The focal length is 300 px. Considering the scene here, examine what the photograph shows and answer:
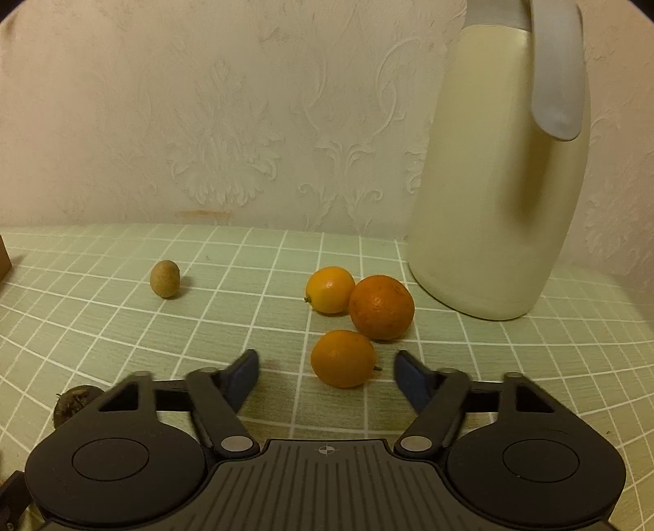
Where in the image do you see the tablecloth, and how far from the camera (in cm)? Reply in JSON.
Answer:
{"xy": [123, 327], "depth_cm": 18.6}

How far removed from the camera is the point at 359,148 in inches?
11.20

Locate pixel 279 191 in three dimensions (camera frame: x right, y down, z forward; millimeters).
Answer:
(-49, -96, 317)

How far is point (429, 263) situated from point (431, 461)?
0.646 feet

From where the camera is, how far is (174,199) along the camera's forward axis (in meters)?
0.326

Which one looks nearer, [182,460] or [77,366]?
[182,460]

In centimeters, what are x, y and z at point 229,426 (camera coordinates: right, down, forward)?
(-2.3, 3.4, 6.4)

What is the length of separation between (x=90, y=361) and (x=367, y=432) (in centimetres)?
18.2

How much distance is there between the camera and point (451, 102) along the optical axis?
173 mm

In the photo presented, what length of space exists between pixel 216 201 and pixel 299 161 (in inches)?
4.16

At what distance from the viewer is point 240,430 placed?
6.3cm

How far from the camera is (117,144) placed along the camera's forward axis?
0.931ft

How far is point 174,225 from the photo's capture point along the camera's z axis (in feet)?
1.032

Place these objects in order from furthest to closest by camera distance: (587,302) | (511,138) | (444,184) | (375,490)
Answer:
(587,302), (444,184), (511,138), (375,490)

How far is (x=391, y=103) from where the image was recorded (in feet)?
0.836

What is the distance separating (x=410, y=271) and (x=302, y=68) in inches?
8.63

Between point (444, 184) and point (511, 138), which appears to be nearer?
point (511, 138)

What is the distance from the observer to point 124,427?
0.054 metres

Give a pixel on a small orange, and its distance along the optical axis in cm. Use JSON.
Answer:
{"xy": [343, 358], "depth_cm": 15.4}
